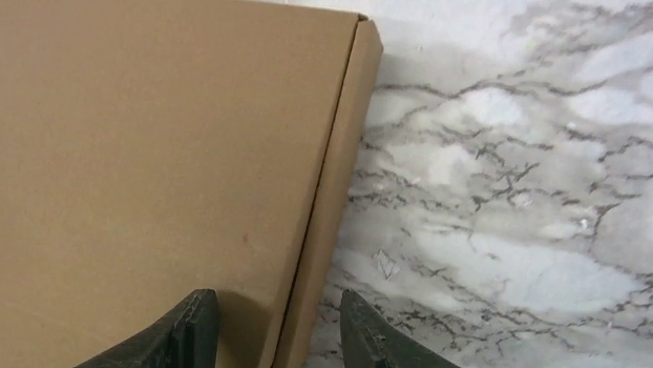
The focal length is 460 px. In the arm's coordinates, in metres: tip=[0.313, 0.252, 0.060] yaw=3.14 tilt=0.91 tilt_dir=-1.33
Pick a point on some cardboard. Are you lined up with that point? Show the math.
Cardboard: pixel (120, 168)
Where the gripper would land if lowered vertically: (278, 300)
Offset right in the picture ≈ -0.061 m
Offset up in the picture ≈ 0.047 m
Picture right, in the arm's axes = (cos(yaw), sin(yaw)) = (cos(3.14), sin(3.14)) = (-1.000, 0.002)
Picture up, in the arm's axes = (-sin(yaw), cos(yaw)) = (-0.002, -1.000)
Move = offset right × picture right + offset up × picture up = -0.061 × (-1.000, 0.002) + 0.047 × (-0.002, -1.000) = (0.061, -0.047) m
New position = tip + move = (0.313, 0.252) + (0.061, -0.047) = (0.374, 0.205) m
Length of the move = √(0.061² + (-0.047)²) = 0.077 m
Lined up (within 0.02 m)? 0.077 ≥ 0.02, so no
